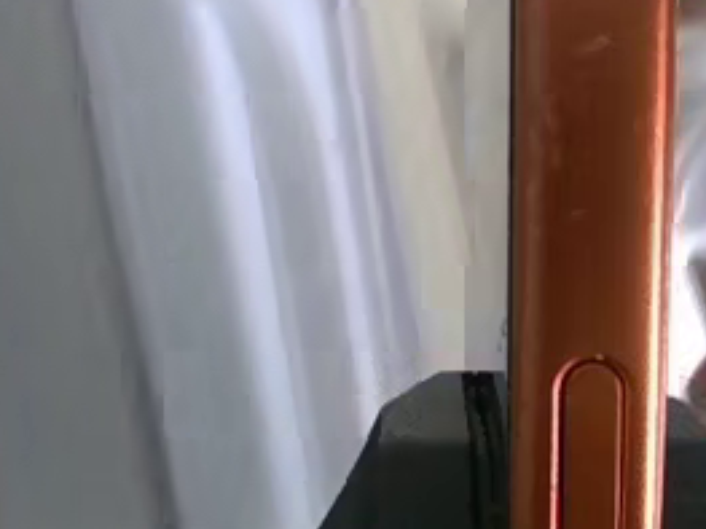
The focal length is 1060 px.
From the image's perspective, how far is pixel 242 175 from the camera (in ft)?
0.689

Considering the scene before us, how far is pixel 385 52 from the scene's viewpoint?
0.300 m

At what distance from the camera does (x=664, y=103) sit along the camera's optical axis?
6.3cm

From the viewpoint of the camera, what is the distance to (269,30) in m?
0.234

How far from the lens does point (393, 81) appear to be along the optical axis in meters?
0.302

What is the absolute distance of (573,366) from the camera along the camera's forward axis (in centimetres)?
6.1

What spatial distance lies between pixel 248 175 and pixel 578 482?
6.22 inches

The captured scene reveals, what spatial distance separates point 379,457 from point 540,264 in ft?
0.072

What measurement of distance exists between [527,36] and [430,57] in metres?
0.287

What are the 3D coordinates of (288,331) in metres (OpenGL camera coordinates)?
(-0.013, -0.013, -0.212)

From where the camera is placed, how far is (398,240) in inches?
10.86

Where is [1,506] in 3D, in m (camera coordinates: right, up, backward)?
(-0.042, -0.029, -0.128)

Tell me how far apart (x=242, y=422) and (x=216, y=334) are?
0.016 m

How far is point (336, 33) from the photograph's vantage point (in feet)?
0.882

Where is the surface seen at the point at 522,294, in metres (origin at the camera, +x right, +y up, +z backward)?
(0.010, -0.002, -0.063)

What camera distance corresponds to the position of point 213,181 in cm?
19.8
